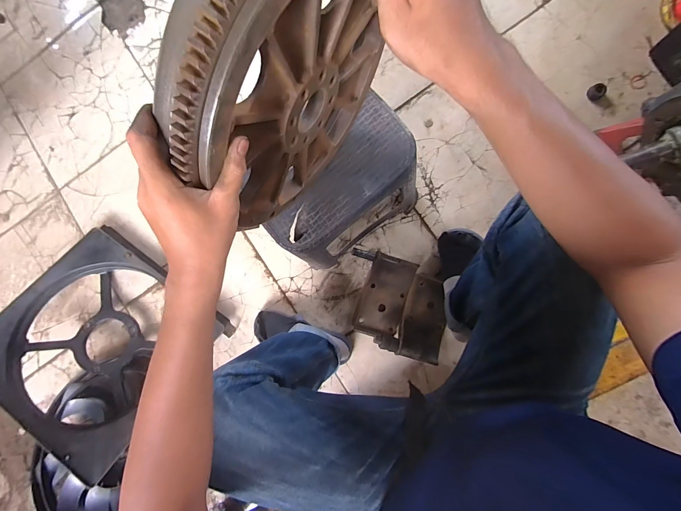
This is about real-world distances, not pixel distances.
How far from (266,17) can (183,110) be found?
0.262 ft

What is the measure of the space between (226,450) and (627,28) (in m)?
1.185

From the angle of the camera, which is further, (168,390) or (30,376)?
(30,376)

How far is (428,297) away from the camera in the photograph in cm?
73.6

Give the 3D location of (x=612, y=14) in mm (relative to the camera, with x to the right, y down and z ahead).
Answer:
(669, -593, 743)

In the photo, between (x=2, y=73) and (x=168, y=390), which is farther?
(x=2, y=73)

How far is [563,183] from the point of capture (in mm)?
250

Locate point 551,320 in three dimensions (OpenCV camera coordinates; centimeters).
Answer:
(23.8, 7.4, 34.1)

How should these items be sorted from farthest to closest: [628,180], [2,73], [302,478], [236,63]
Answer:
[2,73] > [302,478] > [628,180] > [236,63]

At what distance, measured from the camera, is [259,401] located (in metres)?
0.348

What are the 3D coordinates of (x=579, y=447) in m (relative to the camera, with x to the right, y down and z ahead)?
(0.195, 0.156, 0.245)

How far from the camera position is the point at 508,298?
1.225ft

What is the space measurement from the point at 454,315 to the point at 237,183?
0.502 m

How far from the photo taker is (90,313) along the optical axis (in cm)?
86.8

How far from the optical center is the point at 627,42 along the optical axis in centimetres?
72.8

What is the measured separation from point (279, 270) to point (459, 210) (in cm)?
48.9

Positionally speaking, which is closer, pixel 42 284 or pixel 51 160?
pixel 42 284

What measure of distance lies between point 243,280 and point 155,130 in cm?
63.5

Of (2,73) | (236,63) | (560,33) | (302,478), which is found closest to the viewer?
(236,63)

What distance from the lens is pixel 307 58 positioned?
0.273 meters

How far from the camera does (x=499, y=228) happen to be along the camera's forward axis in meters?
0.391

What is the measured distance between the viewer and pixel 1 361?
0.724 meters

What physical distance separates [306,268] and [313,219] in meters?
0.313
